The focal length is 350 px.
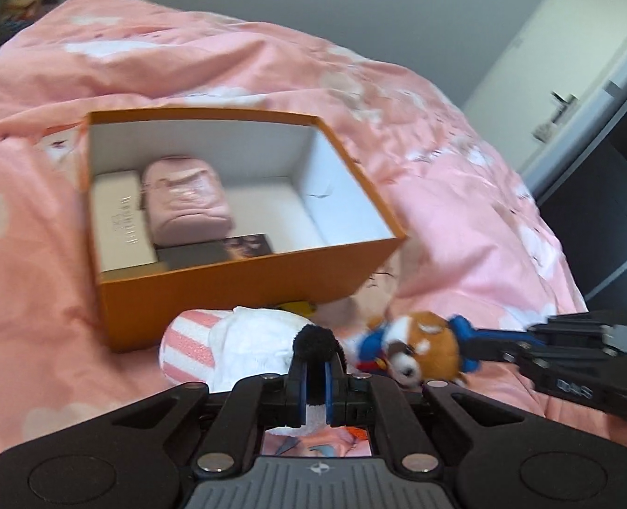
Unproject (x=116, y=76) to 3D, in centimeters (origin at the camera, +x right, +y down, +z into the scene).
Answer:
(-28.5, -26.4, 40.1)

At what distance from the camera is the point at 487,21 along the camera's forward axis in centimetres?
171.1

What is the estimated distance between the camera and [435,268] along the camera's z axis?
40.7 centimetres

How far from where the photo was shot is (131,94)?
0.426 m

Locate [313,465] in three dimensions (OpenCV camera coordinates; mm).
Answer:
(0, 40, 58)

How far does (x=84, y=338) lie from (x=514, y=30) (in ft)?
9.031

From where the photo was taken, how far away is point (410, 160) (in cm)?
72.4

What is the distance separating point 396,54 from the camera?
6.210ft

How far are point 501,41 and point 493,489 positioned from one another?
105.86 inches

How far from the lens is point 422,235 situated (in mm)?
435

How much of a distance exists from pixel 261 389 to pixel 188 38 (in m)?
0.714

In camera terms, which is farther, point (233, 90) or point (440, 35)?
point (440, 35)

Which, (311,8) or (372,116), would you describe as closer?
(372,116)

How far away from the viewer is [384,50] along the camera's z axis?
1.858 meters

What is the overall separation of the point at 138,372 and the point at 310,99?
0.491 meters

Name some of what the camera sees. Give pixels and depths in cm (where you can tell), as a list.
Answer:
- cream carton (121, 218): 30.4 cm
- dark booklet (219, 251): 33.4 cm
- pink pouch (184, 204): 31.4 cm
- panda (243, 344)
- pink duvet (457, 190): 51.6 cm

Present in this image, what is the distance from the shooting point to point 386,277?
45.0 cm
